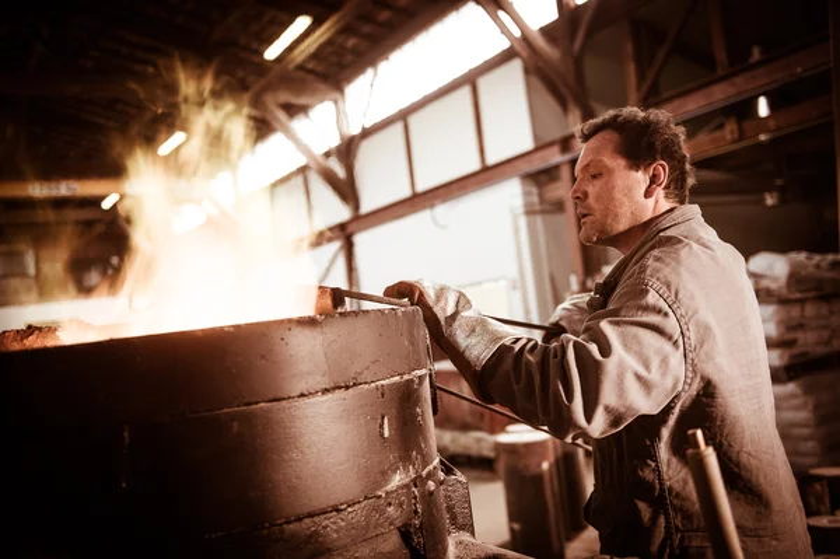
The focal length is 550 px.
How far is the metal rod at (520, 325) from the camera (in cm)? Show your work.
Edges: (485, 315), (565, 331)
Physical size ≈ 37.5 cm
Size in the image = √((565 − 485)² + (331 − 315)²) = 82 px
Depth = focal length × physical size ÷ size in the image = 550 × 37.5 ÷ 82 = 251.5 cm
